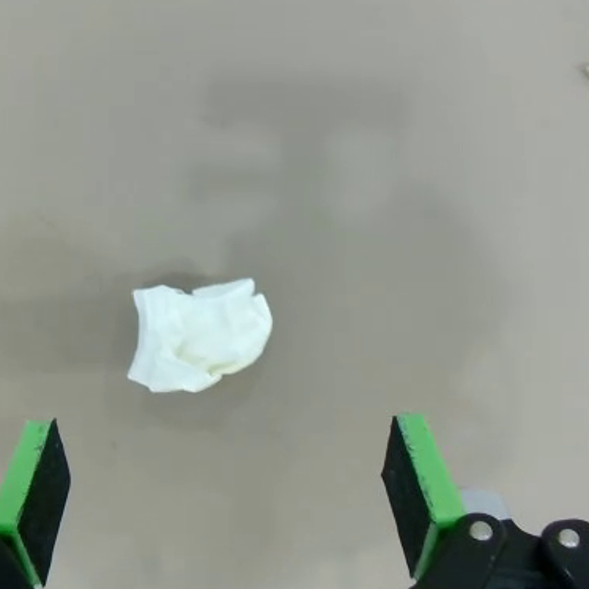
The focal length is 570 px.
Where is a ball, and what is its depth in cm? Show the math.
Pixel: (202, 336)
Edge pixels: (138, 341), (271, 331)
Apparent span = √((271 - 138)² + (341 - 331)²) = 133 px
Physical span ≈ 5.2 cm
Distance = focal length × physical span / apparent span = 570 × 5.2 / 133 = 22.3 cm
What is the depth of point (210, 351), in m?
0.213
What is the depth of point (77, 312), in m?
0.242
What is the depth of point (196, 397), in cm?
24.4
